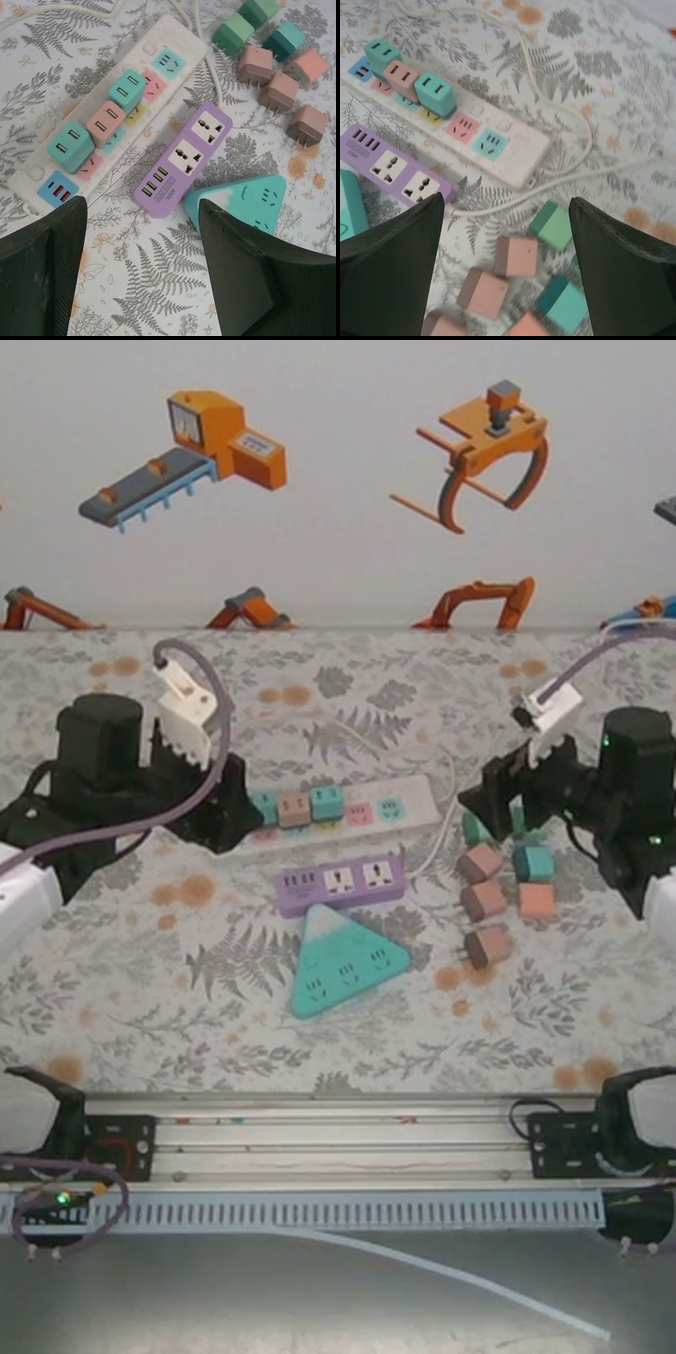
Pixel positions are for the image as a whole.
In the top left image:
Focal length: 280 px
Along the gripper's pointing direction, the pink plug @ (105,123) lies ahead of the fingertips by 0.132 metres.
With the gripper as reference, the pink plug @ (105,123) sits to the left.
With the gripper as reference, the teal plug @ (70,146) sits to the left.
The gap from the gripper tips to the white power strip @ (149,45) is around 0.268 metres.
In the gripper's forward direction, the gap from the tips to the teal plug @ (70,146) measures 0.105 metres.
